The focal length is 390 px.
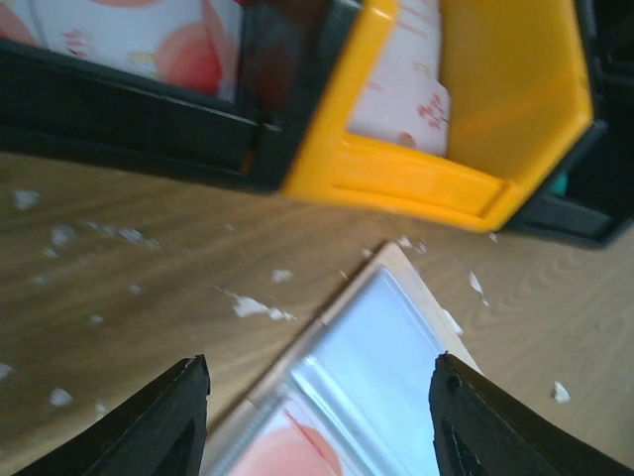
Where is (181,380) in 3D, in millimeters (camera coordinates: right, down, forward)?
(-27, 28, 79)

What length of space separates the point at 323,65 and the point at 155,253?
8.6 centimetres

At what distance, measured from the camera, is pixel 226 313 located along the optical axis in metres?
0.151

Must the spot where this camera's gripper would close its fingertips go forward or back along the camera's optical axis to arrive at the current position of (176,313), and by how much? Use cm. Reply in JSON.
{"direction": "forward", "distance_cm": 4.6}

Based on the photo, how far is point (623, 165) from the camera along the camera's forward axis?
9.69 inches

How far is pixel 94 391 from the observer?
0.409ft

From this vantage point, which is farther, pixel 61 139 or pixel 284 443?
pixel 284 443

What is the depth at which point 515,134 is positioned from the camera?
0.180 meters

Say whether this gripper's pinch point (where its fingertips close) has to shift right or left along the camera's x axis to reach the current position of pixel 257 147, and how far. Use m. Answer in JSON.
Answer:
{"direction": "left", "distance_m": 0.019}

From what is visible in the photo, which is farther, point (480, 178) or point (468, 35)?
point (468, 35)

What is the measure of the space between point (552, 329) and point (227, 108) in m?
0.263

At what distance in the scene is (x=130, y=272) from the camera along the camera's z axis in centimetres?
13.5

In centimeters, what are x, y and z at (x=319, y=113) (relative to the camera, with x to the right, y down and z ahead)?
(0.1, -4.0, 12.0)

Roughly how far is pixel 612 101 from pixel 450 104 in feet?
0.250

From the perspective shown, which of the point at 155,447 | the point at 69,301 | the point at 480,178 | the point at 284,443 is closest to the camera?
the point at 155,447

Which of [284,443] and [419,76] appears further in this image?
[419,76]

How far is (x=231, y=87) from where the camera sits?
151mm

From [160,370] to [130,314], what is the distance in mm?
22

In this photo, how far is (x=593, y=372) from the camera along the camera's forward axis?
0.288 meters

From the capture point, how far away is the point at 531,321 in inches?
10.03

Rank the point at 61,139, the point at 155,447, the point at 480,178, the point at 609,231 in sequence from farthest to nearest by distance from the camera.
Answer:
1. the point at 609,231
2. the point at 480,178
3. the point at 61,139
4. the point at 155,447

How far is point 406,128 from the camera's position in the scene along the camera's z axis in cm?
19.7

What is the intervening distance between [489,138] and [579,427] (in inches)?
8.57

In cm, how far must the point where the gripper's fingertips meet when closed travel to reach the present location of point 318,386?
7.3

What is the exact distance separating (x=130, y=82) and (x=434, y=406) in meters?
0.111

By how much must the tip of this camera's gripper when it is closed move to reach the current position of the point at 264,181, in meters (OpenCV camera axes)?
(-0.018, -0.054, 0.035)

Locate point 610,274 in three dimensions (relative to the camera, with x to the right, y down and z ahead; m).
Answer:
(0.249, 0.027, 0.324)
